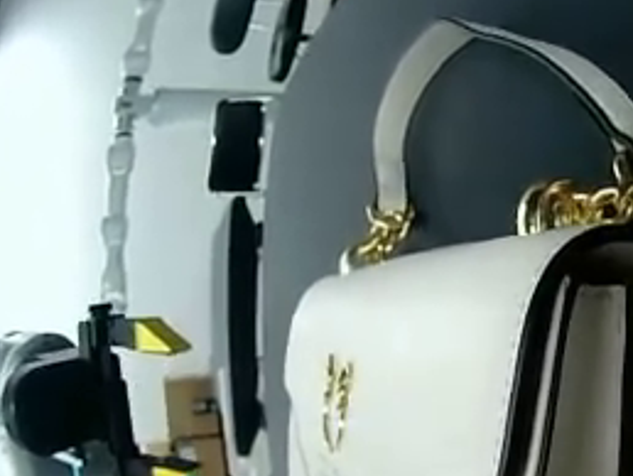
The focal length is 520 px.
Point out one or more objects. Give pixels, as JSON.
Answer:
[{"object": "white handbag", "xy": [420, 406]}]

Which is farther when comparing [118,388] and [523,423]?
[118,388]

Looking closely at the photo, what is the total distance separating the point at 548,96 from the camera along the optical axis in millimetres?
156

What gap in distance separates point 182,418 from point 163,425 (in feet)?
0.898

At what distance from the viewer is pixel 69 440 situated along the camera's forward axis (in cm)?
36.8

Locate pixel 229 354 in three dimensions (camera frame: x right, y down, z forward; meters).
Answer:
(-0.243, 0.297, 1.374)

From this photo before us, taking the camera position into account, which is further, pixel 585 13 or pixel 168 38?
pixel 168 38

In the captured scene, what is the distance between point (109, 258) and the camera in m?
1.998

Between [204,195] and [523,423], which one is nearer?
[523,423]

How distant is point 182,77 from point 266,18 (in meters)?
0.596

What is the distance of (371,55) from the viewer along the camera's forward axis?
0.348 m

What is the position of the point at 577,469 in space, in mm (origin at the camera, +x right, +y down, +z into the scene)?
(58, 52, 97)

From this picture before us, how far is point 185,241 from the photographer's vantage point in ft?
9.495

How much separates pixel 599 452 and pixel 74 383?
0.387 meters

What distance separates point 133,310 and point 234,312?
64.53 inches

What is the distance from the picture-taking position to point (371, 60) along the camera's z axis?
348mm

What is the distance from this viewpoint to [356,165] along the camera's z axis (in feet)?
1.149

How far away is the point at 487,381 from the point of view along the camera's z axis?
102 mm
